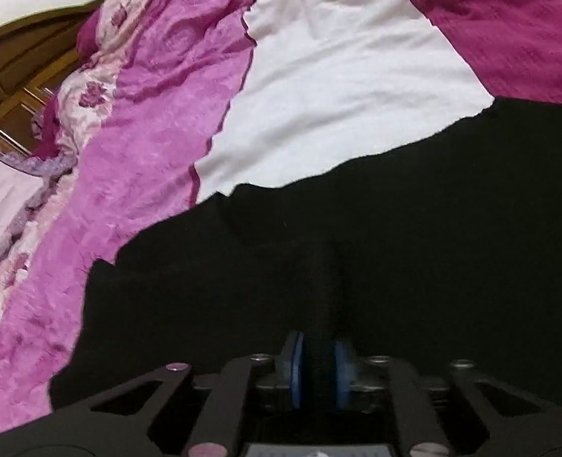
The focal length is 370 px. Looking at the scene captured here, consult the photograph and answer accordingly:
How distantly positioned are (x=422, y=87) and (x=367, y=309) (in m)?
0.22

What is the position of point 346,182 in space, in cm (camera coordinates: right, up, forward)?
(4.4, 3.1, 25.1)

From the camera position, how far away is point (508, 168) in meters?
0.18

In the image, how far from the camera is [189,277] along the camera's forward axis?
208 mm

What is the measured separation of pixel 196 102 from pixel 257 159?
12.54 inches

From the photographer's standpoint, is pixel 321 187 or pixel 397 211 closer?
pixel 397 211

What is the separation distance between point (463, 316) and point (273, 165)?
0.23 meters

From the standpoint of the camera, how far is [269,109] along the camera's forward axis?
409 millimetres

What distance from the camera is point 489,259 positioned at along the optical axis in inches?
5.87

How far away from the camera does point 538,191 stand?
0.16 meters

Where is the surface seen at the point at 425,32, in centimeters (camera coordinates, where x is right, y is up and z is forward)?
(15.1, 21.9, 35.0)

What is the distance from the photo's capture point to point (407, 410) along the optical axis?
0.07 meters

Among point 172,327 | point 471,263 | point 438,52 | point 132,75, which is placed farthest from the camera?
point 132,75

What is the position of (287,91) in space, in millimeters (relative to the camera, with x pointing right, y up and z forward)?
(5, 161, 421)

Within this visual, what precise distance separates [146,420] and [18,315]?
47.0 cm

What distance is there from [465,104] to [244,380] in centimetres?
26.3

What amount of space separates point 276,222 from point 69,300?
0.25 metres

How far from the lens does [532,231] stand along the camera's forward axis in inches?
5.75

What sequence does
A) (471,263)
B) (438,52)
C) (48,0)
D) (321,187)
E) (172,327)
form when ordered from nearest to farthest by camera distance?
(471,263)
(172,327)
(321,187)
(438,52)
(48,0)

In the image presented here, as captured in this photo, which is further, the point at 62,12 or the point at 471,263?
the point at 62,12

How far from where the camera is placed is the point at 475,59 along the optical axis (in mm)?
282

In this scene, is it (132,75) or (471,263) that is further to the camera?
(132,75)

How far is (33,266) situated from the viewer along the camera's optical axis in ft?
1.64
